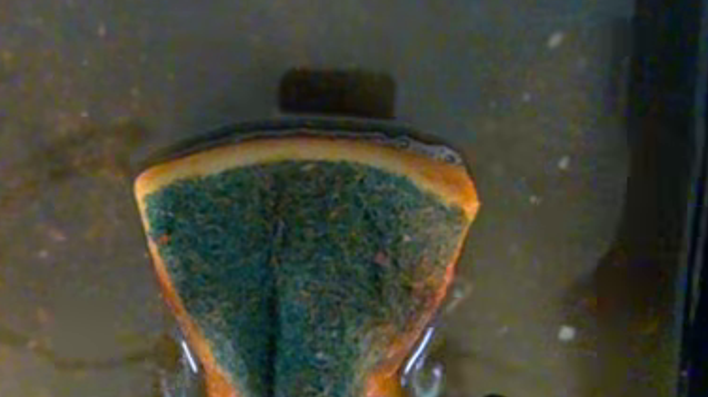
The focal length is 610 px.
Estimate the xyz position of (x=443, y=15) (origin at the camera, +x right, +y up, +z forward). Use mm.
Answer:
(16, 33, 115)

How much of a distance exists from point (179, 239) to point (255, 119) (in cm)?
3.0

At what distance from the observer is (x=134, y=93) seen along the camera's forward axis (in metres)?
0.113

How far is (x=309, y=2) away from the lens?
113 millimetres

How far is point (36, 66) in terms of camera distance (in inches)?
4.43

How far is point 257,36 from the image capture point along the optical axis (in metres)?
0.113

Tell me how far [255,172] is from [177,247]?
0.68 inches

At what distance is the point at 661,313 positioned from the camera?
0.123m

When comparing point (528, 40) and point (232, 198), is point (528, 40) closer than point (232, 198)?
No

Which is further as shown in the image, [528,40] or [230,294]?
[528,40]

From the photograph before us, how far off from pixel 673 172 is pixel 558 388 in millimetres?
47

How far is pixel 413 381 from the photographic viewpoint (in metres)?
0.122

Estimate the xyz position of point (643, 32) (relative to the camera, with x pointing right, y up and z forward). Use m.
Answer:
(0.053, 0.030, 0.118)

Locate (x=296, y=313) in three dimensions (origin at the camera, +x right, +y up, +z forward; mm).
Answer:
(-9, -18, 95)

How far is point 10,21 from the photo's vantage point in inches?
4.39

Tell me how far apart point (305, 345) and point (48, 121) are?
6.7cm

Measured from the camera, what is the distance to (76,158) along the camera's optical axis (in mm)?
114

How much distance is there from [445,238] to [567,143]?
0.037 meters

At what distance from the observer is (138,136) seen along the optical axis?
0.114 meters

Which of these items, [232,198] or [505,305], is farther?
[505,305]
